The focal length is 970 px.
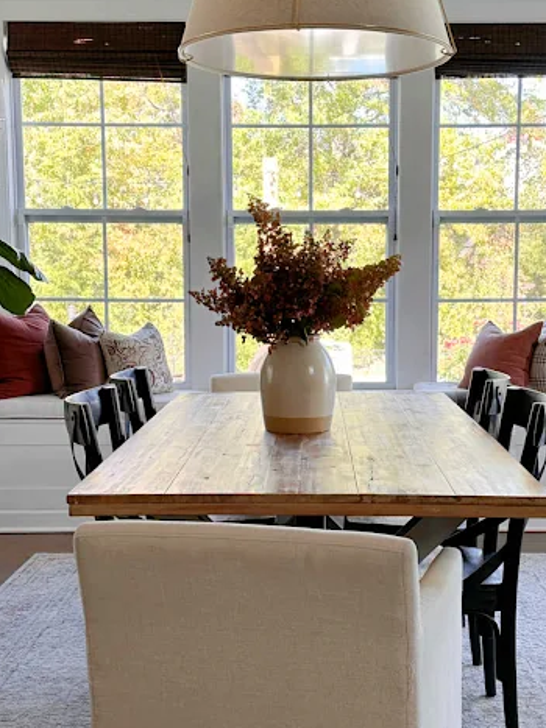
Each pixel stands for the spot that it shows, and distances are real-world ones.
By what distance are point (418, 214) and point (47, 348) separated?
2057 millimetres

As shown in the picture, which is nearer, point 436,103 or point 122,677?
point 122,677

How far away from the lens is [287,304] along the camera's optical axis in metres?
2.58

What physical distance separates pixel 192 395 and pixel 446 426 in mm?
1127

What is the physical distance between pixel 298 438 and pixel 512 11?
131 inches

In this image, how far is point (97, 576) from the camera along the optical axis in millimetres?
1512

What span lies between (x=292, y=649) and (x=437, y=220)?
4.05 metres

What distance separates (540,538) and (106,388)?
2.64 meters

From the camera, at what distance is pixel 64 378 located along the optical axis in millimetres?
4908

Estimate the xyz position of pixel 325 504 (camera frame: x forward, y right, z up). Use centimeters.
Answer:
(202, 11, -29)

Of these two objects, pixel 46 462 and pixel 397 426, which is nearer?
pixel 397 426

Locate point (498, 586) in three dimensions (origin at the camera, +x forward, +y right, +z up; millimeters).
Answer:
(2477, 584, -578)

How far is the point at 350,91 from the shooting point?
519 centimetres

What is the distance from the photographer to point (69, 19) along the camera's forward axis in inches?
202

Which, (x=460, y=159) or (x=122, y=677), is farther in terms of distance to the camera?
(x=460, y=159)

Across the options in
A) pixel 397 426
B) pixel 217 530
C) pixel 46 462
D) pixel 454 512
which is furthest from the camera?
pixel 46 462

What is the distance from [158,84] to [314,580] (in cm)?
425

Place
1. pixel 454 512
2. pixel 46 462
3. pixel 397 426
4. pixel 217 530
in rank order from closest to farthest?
pixel 217 530 < pixel 454 512 < pixel 397 426 < pixel 46 462

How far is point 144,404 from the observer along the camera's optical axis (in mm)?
3614

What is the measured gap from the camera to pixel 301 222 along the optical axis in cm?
528

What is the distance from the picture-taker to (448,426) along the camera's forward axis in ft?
9.65

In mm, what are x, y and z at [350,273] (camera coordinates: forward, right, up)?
(2591, 206, 241)

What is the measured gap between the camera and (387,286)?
534cm
